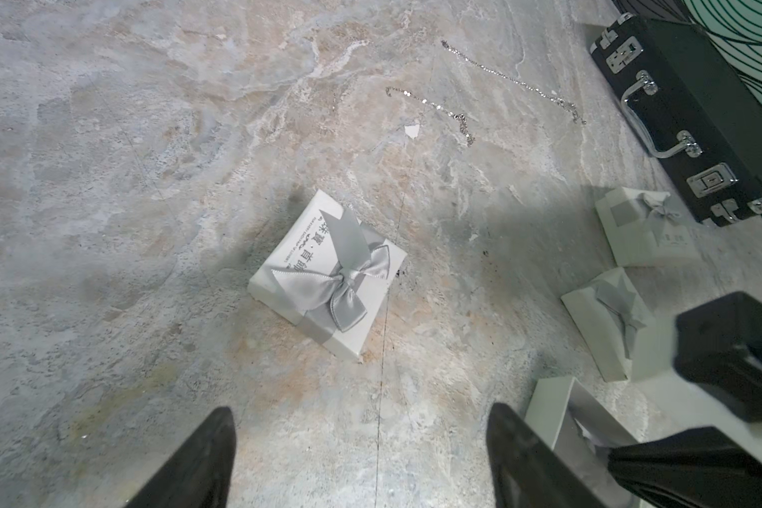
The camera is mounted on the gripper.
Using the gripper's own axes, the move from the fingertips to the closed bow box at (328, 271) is 1.9 centimetres left, 2.8 centimetres down and 10.8 centimetres forward.
